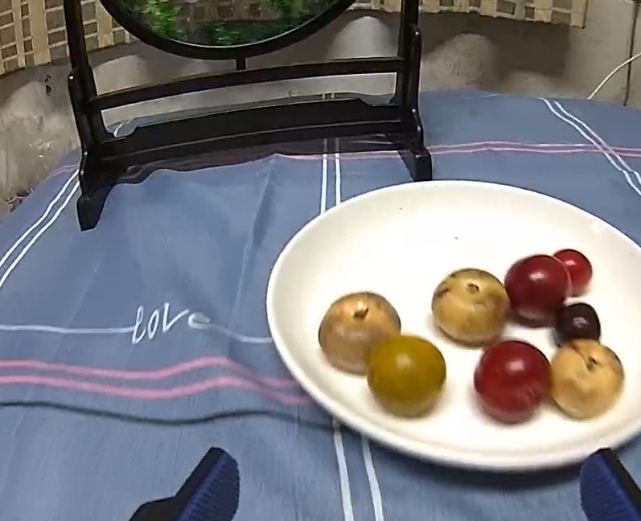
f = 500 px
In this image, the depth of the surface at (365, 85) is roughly 44.1 inches.
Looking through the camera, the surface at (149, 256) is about 15.2 inches away.
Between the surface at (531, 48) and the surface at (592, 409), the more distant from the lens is the surface at (531, 48).
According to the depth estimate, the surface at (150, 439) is 9.6 inches from the camera.
